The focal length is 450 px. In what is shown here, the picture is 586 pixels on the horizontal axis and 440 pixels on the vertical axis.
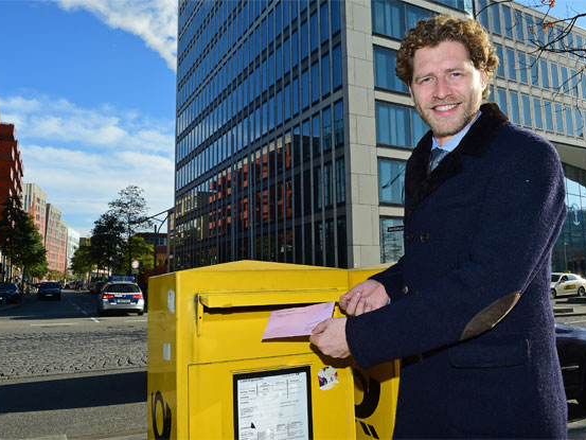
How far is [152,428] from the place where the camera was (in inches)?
97.2

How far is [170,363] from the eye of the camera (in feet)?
6.83

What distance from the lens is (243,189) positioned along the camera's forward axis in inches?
1394

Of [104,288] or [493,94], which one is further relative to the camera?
[493,94]

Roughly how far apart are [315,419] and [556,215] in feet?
4.92

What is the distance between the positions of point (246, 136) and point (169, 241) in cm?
2019

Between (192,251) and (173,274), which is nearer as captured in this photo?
(173,274)

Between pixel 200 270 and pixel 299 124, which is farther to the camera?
pixel 299 124

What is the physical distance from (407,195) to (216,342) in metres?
1.06

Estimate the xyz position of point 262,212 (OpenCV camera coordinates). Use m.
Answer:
(-2.21, -0.53, 32.49)

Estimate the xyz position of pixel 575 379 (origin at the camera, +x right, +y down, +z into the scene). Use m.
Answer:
(3.36, 1.89, 5.41)

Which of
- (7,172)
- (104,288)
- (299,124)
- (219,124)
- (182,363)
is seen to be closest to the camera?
(182,363)

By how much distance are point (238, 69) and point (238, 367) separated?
3785 cm

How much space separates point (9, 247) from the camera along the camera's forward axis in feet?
154

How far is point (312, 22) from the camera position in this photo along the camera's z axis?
27305 mm

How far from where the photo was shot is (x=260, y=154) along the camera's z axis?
33361 mm

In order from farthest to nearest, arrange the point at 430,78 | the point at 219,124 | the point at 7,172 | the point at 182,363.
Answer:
the point at 7,172
the point at 219,124
the point at 182,363
the point at 430,78

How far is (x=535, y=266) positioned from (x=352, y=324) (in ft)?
1.81

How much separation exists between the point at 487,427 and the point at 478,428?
0.03 metres

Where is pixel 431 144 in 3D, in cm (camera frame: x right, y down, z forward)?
(55, -30, 180)

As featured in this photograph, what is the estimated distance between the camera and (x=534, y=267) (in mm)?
1288

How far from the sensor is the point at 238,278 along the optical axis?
83.5 inches

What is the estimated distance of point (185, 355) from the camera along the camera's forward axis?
6.51 ft
